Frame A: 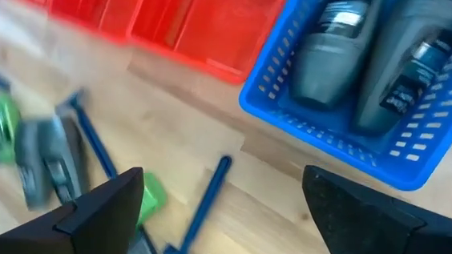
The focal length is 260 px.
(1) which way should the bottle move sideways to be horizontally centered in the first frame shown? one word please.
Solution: left
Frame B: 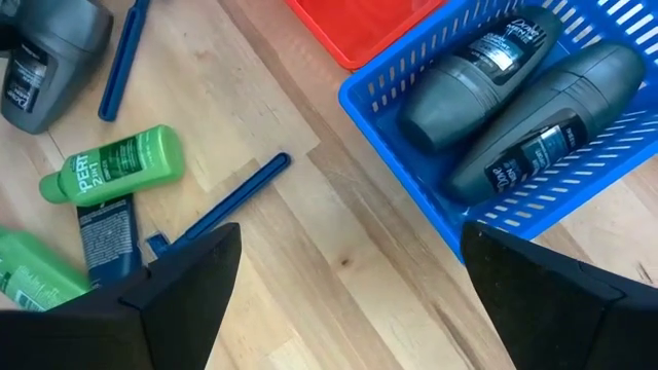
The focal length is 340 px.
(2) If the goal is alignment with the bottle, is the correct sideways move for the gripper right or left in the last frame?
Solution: left
